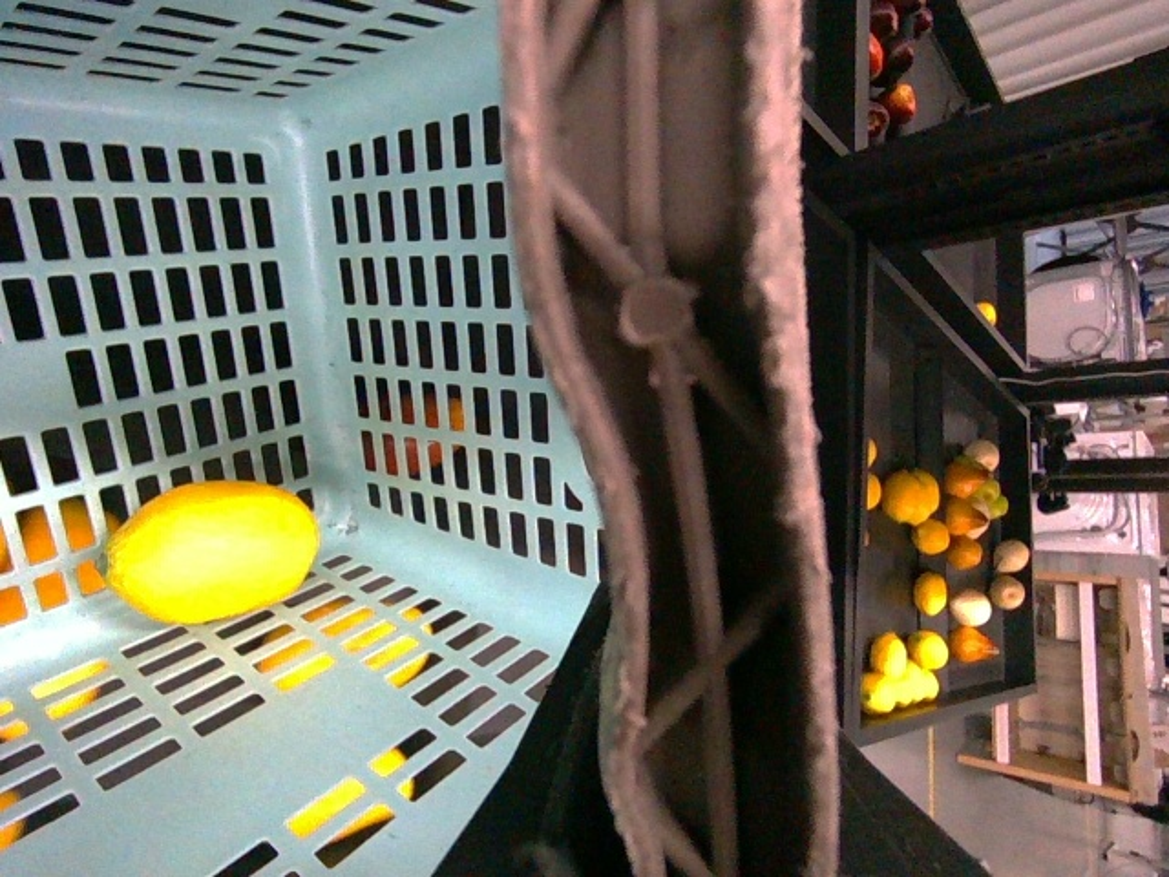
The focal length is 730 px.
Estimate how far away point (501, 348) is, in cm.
28.0
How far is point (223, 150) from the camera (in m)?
0.293
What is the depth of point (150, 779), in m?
0.228
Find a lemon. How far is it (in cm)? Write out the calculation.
Location: (210, 550)
Opposite edges: (195, 483), (228, 618)
Apparent size = sqrt((228 - 195)^2 + (618 - 483)^2) = 139 px
Actual size ≈ 5.5 cm
Distance from the camera = focal length * actual size / apparent size = 730 * 5.5 / 139 = 28.9 cm
